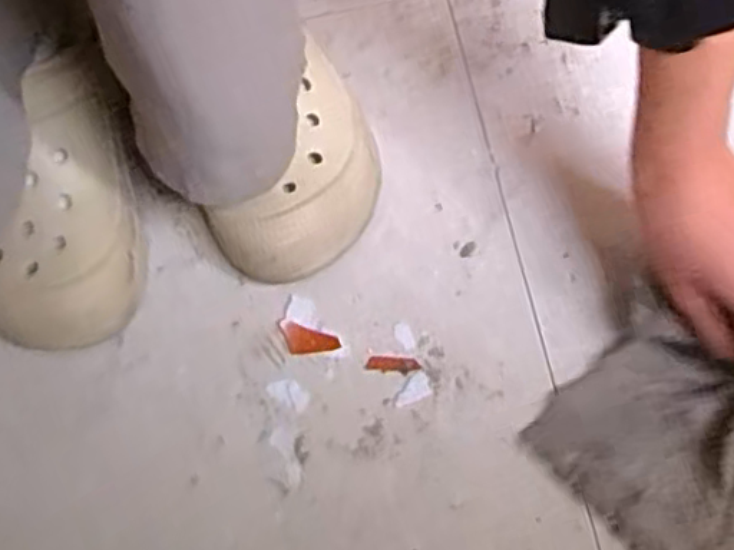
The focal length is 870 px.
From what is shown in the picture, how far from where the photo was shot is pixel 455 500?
0.441m

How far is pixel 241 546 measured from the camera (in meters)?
0.436

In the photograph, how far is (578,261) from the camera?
18.87 inches

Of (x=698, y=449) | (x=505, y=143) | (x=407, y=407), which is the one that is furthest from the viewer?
(x=505, y=143)

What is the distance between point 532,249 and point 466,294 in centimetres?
4.5

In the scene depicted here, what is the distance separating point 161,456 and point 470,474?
16.2 centimetres

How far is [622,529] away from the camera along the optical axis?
42.6cm

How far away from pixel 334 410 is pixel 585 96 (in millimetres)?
239

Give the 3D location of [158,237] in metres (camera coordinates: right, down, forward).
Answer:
(-0.119, -0.022, 0.499)

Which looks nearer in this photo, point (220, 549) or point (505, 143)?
point (220, 549)

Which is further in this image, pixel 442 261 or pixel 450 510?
pixel 442 261

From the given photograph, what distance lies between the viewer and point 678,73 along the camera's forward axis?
1.160 feet

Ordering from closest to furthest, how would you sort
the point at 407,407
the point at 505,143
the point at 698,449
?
1. the point at 698,449
2. the point at 407,407
3. the point at 505,143

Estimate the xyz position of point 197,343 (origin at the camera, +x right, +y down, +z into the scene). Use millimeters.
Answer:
(-93, 37, 476)

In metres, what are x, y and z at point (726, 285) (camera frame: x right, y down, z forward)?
(0.160, 0.005, 0.385)

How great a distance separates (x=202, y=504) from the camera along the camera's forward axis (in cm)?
44.5

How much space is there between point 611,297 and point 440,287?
92mm

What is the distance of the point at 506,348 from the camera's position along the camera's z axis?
46.6 cm

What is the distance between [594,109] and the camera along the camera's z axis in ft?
1.689

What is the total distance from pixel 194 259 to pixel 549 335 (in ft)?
0.666

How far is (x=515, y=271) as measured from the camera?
48.2cm

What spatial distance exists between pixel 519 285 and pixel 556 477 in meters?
0.106

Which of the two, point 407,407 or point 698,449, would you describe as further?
point 407,407
